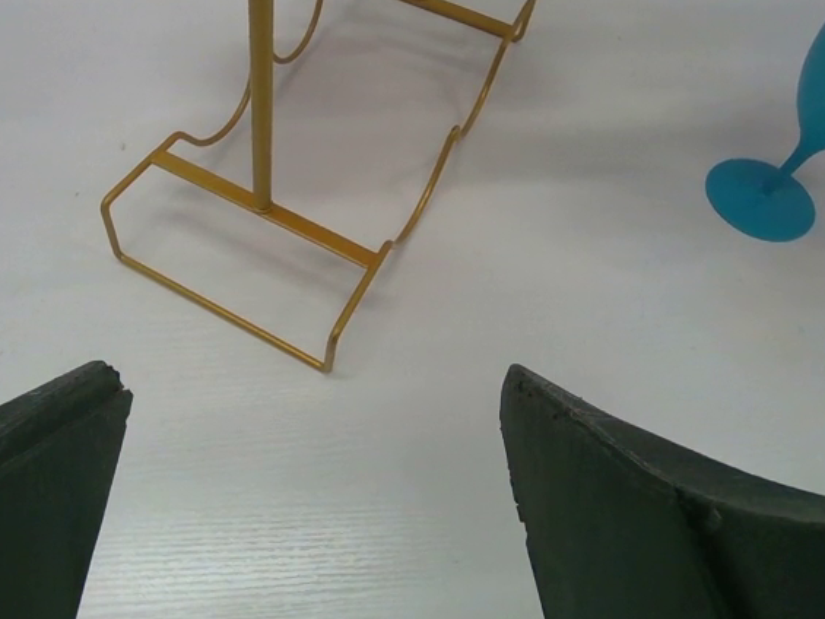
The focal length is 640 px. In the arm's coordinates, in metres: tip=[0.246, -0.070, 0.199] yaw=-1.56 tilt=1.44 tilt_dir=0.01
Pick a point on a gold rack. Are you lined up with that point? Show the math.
Gold rack: pixel (254, 199)
Spot straight below the gripper: (305, 538)
Gap right in the picture ≈ -0.034 m
Gap up in the picture ≈ 0.167 m
Picture right, in the arm's axes = (cos(yaw), sin(yaw)) = (cos(-1.56), sin(-1.56)) = (0.011, -1.000)
Picture up, in the arm's axes = (-sin(yaw), cos(yaw)) = (1.000, 0.011)
Move = gap right × picture right + gap up × picture up = -0.034 × (0.011, -1.000) + 0.167 × (1.000, 0.011) = (0.167, 0.036) m
Goal = tip + move = (0.246, -0.070) + (0.167, 0.036) = (0.413, -0.034) m
Distance to move = √(0.167² + 0.036²) = 0.171 m
Lined up (within 0.02 m)? 0.171 ≥ 0.02, so no
